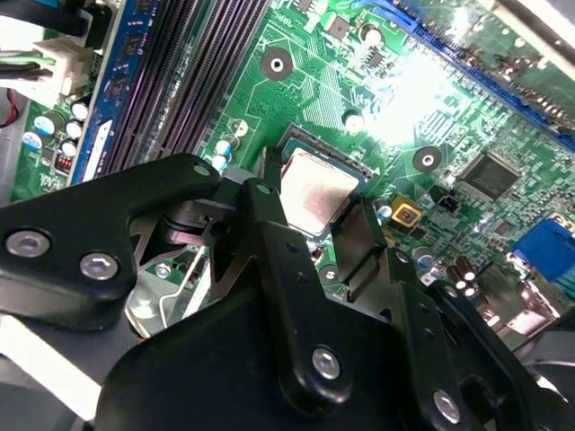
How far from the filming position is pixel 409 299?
0.315 ft

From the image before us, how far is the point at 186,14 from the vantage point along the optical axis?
12.3cm

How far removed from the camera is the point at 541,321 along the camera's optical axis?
0.154m

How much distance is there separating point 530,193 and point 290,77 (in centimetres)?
12.0

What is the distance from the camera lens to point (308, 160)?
141mm

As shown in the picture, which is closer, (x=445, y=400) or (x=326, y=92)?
(x=445, y=400)

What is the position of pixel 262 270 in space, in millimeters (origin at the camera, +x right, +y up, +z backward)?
(-5, -13, -82)

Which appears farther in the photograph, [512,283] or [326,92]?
[512,283]

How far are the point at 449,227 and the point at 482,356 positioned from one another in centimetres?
8.2

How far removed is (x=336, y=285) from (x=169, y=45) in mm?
137

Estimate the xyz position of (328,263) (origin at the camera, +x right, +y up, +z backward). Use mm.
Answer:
(21, -26, -183)

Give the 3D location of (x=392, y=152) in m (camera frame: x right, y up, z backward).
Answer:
(0.045, 0.026, -0.152)

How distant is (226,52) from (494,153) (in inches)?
4.63

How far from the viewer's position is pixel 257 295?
78 millimetres

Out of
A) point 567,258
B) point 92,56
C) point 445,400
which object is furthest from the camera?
point 567,258

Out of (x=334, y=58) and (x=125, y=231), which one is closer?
(x=125, y=231)

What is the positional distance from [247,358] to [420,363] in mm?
38

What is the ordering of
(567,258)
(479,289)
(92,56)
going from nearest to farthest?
1. (92,56)
2. (567,258)
3. (479,289)

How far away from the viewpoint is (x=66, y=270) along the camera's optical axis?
0.198 feet

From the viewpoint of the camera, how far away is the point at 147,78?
133mm

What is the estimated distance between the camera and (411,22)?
11.4 cm

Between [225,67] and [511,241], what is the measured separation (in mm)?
156

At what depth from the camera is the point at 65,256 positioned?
63 millimetres
